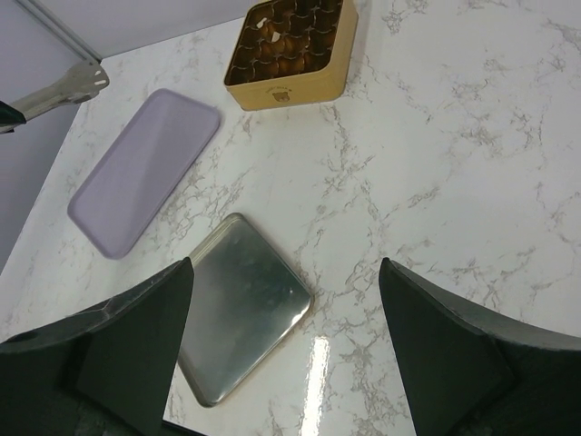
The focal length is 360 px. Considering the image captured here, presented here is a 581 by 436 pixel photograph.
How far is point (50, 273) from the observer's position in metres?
0.64

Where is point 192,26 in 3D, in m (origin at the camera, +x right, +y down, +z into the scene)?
(-0.215, -0.424, 0.777)

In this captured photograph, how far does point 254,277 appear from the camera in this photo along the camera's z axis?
45.4cm

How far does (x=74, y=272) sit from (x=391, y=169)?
549 mm

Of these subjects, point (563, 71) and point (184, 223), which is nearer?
point (563, 71)

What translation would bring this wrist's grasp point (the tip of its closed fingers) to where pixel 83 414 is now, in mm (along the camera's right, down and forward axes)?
(-40, 19, -78)

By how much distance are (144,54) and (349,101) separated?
56.1cm

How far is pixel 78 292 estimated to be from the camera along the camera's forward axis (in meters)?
0.58

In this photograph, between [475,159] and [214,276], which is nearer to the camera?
[475,159]

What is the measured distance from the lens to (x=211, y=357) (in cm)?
43.5

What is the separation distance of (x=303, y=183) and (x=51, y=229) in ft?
1.76

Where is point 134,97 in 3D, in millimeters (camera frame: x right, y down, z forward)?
(-330, -259, 754)

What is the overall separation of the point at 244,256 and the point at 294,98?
24.6 centimetres

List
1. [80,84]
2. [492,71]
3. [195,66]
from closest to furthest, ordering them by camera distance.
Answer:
[492,71] < [80,84] < [195,66]

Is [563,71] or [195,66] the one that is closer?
[563,71]

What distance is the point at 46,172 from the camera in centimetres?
83.9

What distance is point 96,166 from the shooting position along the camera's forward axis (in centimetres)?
69.4

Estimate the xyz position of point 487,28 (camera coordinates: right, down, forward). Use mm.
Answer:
(258, -247, 455)

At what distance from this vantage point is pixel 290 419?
1.213 ft

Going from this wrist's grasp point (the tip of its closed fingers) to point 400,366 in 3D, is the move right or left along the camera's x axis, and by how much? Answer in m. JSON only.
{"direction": "right", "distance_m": 0.041}

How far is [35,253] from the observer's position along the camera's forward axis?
2.238ft

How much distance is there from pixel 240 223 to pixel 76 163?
1.555 feet

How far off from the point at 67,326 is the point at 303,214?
38.8 cm

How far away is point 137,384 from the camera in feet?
0.31

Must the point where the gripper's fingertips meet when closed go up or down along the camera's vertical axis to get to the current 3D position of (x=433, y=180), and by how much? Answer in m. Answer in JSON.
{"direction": "up", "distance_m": 0.065}

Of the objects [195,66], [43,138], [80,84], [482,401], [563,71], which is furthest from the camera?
[43,138]

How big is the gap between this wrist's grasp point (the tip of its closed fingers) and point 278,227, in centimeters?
32.1
